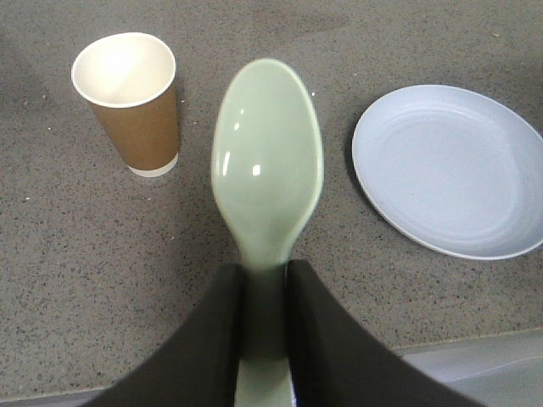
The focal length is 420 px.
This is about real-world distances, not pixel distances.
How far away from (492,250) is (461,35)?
13.56 inches

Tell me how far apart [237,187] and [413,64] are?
20.24 inches

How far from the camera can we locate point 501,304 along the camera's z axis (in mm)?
396

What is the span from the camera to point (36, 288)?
1.274 feet

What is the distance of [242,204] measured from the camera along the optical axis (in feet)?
0.405

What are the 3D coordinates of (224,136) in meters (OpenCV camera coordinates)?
(-0.011, -0.014, 0.126)

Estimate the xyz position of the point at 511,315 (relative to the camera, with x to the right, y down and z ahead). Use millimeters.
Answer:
(236, 123, 392)

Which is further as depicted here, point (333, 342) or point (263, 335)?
point (263, 335)

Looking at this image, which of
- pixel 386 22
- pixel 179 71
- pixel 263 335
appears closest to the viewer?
pixel 263 335

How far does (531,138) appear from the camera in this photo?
0.469 m

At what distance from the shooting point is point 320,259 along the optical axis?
41.2 centimetres

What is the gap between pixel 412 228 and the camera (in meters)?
0.421

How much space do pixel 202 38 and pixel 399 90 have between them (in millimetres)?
274

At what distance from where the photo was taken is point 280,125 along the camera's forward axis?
12.4 centimetres

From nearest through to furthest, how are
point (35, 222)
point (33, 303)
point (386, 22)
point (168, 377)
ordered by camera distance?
point (168, 377) → point (33, 303) → point (35, 222) → point (386, 22)

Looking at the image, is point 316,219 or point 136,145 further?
point 316,219

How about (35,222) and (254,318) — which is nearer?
(254,318)

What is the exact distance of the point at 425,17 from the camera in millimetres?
618

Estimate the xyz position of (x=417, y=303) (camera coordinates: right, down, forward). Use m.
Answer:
(0.148, 0.113, 0.394)

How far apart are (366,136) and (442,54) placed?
0.210m

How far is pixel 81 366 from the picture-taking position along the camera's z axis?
1.165 feet

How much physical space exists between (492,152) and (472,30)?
22.6cm

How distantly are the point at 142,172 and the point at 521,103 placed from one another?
0.477 metres
